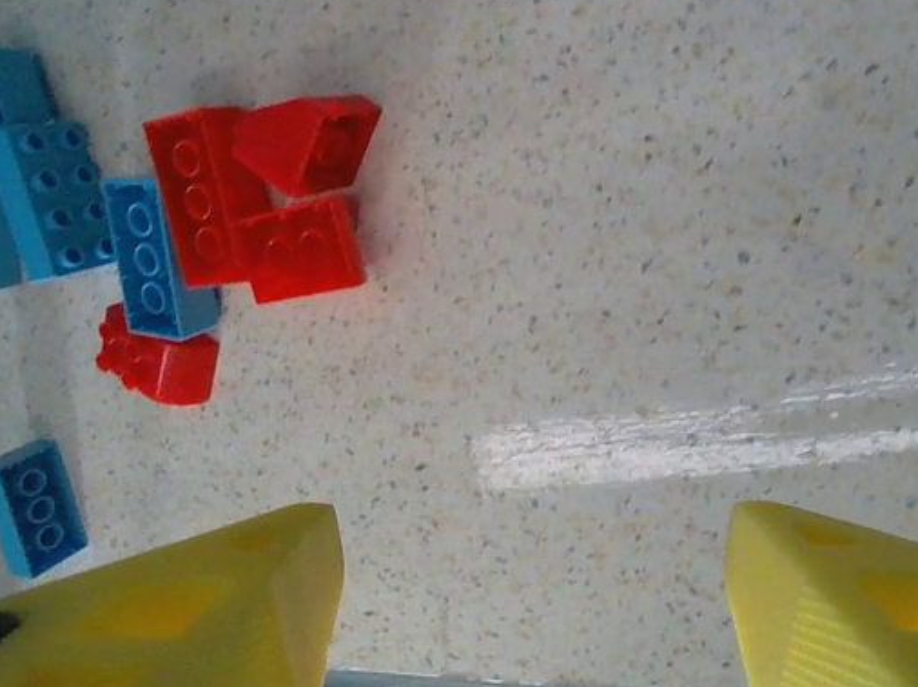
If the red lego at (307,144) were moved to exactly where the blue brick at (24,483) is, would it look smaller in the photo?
yes
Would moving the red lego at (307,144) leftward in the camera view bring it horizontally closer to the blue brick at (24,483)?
yes
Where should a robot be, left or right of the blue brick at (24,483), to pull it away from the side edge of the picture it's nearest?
right
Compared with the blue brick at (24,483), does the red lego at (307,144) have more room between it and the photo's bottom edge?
yes
